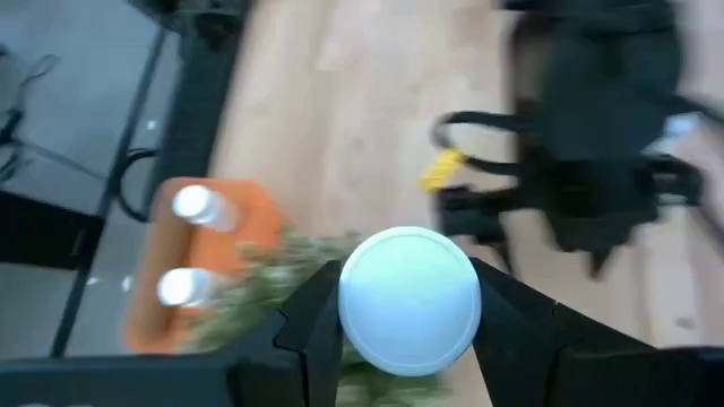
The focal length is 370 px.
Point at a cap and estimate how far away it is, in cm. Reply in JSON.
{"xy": [408, 278], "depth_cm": 9.1}
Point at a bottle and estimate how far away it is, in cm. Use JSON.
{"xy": [201, 207], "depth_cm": 38.7}
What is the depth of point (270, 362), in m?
0.049
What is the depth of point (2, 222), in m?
1.224
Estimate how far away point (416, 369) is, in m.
0.085
